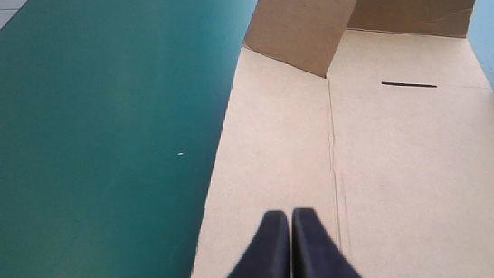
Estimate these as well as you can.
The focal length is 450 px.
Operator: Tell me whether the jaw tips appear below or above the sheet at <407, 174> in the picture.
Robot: In the picture, the jaw tips are below the sheet at <407, 174>.
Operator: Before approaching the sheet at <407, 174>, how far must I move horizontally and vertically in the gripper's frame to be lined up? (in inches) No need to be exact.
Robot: Shift 4 inches to the right and 4 inches down.
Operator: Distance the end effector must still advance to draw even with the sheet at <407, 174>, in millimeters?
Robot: 242 millimeters ahead.
